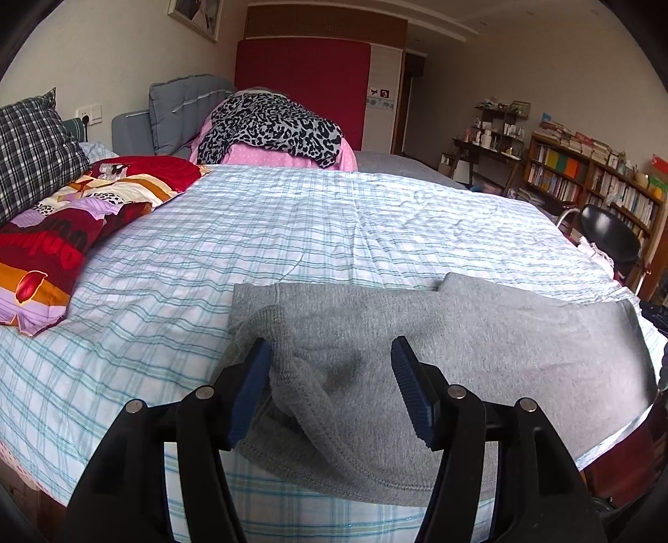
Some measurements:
Prompt: the camera and the point at (357,486) more than 200mm apart? Reply YES or NO.
Response: NO

Prompt: the camera and the blue-checked bed sheet at pixel (259,234) more than 200mm apart? Reply YES or NO.
Response: YES

Prompt: the camera and the point at (200,214) more than 800mm apart? Reply YES or NO.
Response: NO

Prompt: the camera and the leopard-print cloth at pixel (272,128) more than 760mm apart? Reply YES or NO.
Response: YES

Prompt: the camera and the point at (190,171) more than 800mm apart? Reply YES or NO.
Response: NO

Prompt: the camera and the point at (514,176) more than 900mm apart? Reply YES or NO.
Response: YES

Prompt: Is the point at (537,263) nearer than 800mm to the camera or not? Reply YES or NO.
Response: YES

Prompt: Tell me the distance from the viewpoint to the point at (347,206). Give it in millimeters. No need to be exact. Tell me briefly.
Response: The point at (347,206) sits about 589mm away.

